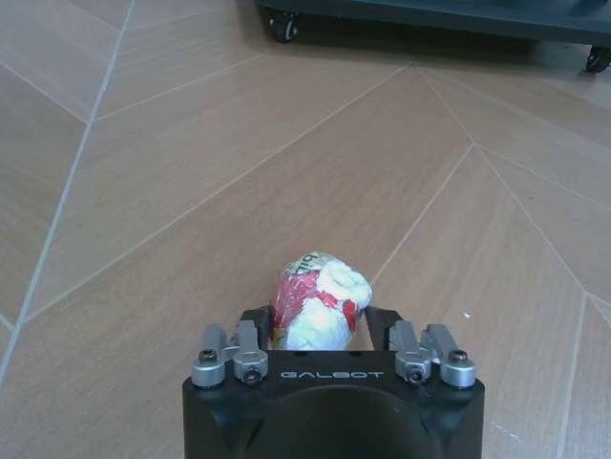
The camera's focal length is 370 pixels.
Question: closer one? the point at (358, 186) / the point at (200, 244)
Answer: Pretty sure it's the point at (200, 244).

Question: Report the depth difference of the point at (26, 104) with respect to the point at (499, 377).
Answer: 0.093m behind.

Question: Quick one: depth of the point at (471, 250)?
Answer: It's 0.316m away.

